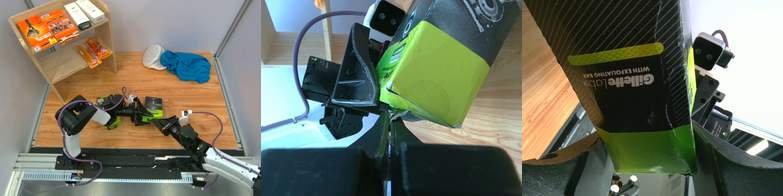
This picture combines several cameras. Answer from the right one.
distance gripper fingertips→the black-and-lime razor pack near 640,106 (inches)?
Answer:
approximately 2.8 inches
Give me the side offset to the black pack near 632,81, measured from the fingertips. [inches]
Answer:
left 0.3 inches
